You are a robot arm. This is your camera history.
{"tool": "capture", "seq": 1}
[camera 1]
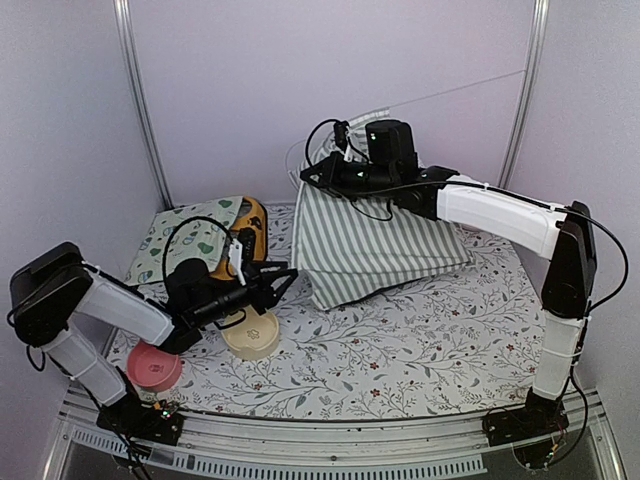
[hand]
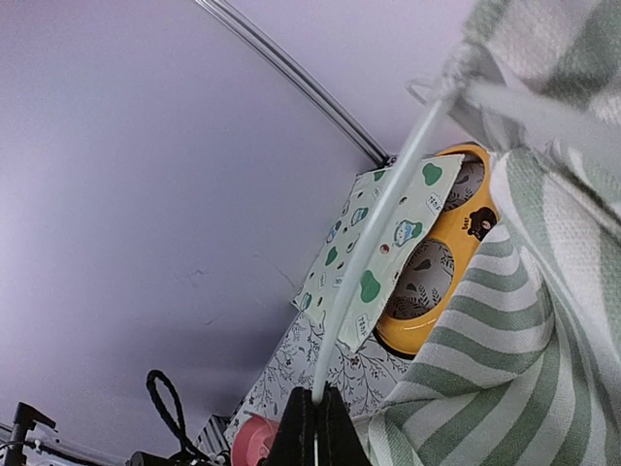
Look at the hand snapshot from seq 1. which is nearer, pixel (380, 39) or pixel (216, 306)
pixel (380, 39)

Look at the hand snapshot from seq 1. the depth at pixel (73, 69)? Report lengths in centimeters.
43.5

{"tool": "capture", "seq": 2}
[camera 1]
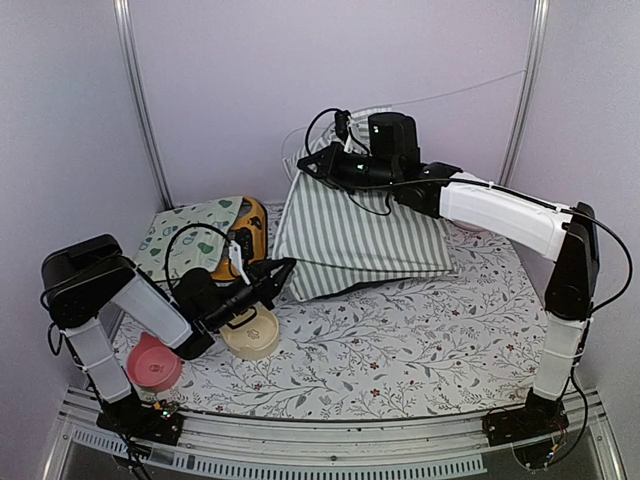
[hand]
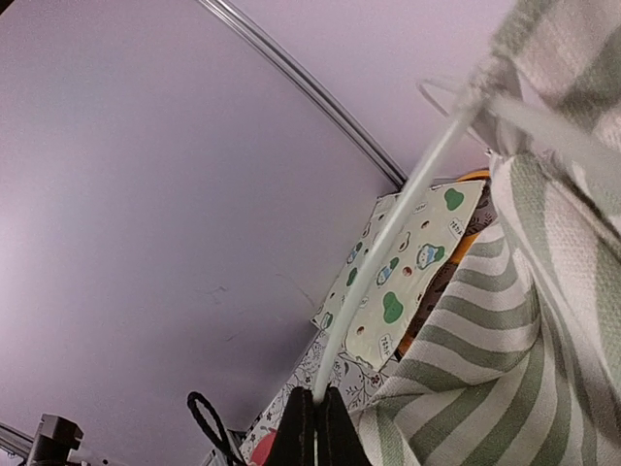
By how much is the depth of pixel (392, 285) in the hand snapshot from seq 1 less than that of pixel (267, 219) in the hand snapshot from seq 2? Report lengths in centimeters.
23.5

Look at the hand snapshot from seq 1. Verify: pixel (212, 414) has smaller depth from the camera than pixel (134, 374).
Nope

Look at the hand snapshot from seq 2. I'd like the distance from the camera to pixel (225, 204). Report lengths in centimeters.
62.0

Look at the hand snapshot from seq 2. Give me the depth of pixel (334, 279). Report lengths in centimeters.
75.3

